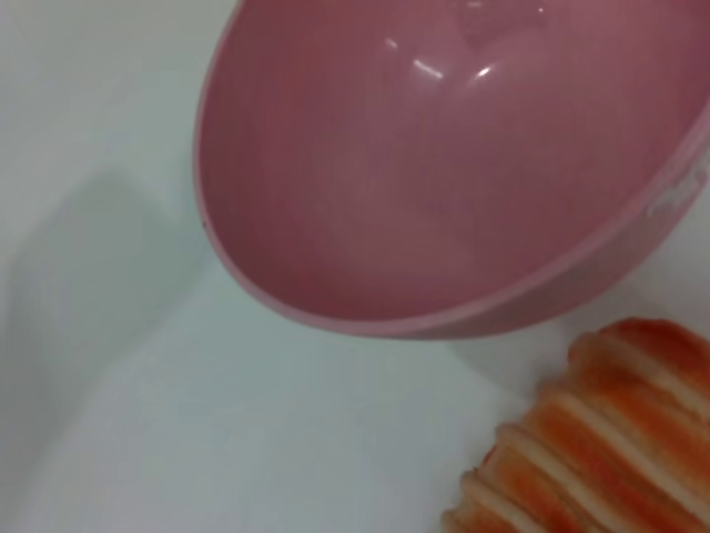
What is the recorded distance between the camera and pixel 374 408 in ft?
0.745

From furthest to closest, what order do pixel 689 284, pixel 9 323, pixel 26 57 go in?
pixel 26 57, pixel 9 323, pixel 689 284

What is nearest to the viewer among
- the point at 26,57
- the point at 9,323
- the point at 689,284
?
the point at 689,284

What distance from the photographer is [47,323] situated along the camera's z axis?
0.999 feet

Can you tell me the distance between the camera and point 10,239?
0.345 m

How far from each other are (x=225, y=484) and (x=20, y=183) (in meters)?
0.226

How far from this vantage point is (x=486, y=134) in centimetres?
25.4

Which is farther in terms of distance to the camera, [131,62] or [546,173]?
[131,62]

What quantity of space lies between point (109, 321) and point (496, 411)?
0.566 ft

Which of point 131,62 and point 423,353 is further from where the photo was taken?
point 131,62

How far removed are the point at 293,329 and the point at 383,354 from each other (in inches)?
1.56

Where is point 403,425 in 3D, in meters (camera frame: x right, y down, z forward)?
(0.013, 0.052, 0.220)

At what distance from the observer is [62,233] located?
1.090 feet

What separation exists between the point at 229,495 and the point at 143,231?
0.137m

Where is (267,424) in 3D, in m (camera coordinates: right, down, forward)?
(-0.034, 0.056, 0.239)

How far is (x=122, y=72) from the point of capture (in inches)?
15.13

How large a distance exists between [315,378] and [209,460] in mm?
47

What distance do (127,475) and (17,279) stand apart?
0.434 ft

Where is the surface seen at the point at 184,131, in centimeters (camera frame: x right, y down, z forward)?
(-8.9, -6.8, 33.8)

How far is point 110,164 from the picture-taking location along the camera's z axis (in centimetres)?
34.6

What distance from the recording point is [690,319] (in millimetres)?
205

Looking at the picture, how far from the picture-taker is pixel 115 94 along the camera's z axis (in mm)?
376

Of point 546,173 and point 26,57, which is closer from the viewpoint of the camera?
point 546,173
